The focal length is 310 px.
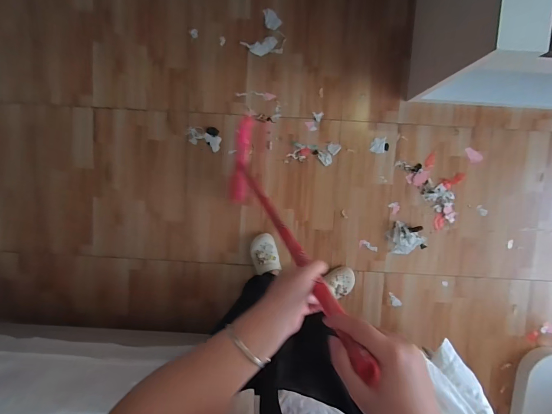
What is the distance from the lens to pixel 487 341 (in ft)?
4.133

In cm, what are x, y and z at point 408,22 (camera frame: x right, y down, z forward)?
(49.8, -69.2, 115.7)

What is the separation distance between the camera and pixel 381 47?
3.818 ft

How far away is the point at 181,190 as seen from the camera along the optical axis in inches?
48.10

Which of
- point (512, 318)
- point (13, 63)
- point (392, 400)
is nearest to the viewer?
point (392, 400)

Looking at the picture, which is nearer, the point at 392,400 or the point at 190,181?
the point at 392,400

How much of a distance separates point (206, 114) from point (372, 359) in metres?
1.087

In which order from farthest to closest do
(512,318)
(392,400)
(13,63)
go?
1. (512,318)
2. (13,63)
3. (392,400)

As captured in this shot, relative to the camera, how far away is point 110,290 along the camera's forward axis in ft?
3.997

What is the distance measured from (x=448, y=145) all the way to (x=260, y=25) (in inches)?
33.35

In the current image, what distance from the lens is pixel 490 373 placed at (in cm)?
126.8

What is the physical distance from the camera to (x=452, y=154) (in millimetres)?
1193

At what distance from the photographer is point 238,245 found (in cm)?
123.5

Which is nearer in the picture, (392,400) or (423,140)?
(392,400)

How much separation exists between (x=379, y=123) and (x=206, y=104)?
0.667m

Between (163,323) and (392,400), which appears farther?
(163,323)

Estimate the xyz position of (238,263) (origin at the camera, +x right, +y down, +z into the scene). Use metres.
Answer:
(-0.153, 0.226, 1.238)

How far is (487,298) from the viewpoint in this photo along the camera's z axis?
126.2cm

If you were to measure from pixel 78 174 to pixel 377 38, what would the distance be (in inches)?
49.38

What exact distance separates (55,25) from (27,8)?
0.377 feet

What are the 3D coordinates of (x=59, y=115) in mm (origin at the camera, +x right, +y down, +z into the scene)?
(-819, -348, 1166)

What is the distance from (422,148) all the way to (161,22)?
1097mm

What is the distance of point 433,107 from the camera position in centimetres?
120.1
